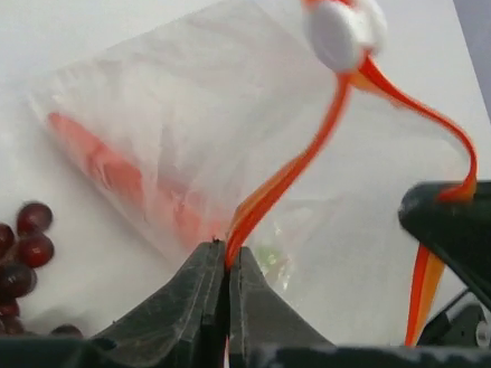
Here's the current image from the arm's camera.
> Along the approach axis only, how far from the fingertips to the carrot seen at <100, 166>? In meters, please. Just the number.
0.133
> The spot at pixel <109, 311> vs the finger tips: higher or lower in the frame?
lower
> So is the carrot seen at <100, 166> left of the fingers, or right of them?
left
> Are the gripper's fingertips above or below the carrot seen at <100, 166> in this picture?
below
